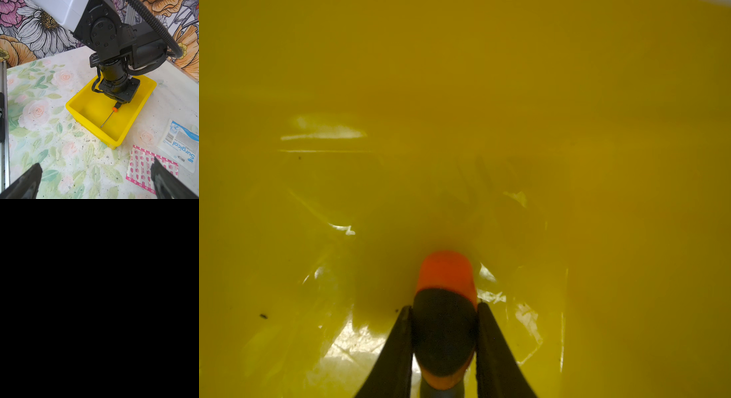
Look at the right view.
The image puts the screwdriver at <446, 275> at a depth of 8.5cm.
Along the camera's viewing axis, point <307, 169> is 8.0cm out.
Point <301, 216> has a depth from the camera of 8.3cm.
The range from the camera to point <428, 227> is 9.6cm.
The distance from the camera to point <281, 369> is 9.1cm.
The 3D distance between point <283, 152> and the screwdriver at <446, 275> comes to 7.4cm.
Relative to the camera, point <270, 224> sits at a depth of 8.0cm.
